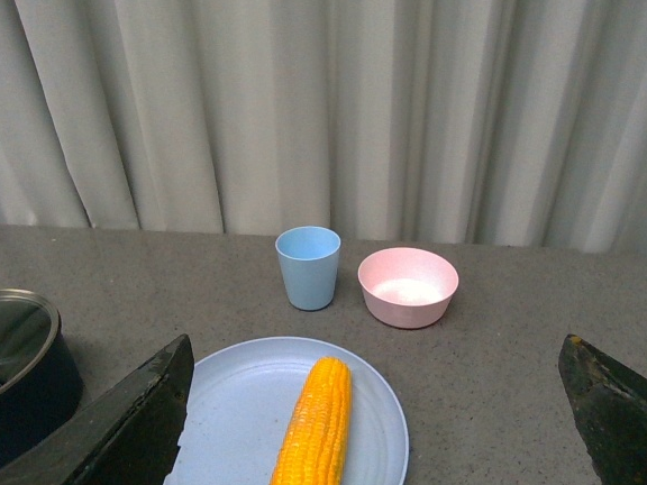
A person facing toward the camera: which side of the dark navy round saucepan is the yellow-orange corn cob on for them, right or left? Answer: Left.
Coming at the dark navy round saucepan from the side opposite the yellow-orange corn cob: is that the left or right in the camera image? Answer: Left.
